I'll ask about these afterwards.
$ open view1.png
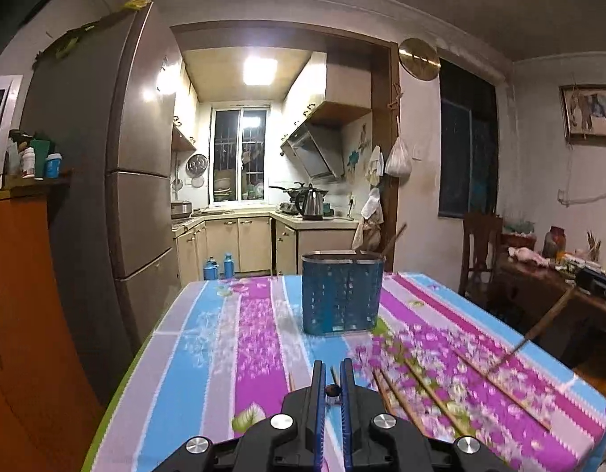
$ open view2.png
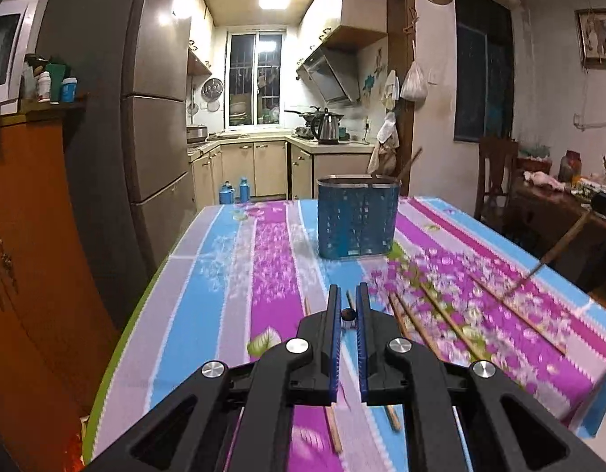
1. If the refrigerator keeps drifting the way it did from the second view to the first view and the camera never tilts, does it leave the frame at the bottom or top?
bottom
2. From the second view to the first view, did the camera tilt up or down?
up
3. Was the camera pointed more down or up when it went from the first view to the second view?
down
